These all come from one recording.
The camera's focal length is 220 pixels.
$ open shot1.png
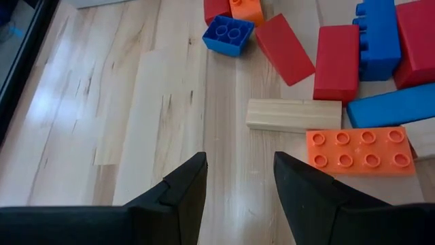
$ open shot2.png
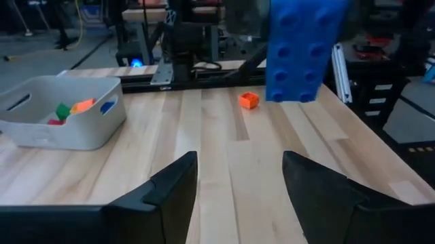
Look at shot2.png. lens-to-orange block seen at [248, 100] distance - 46.9 centimetres.
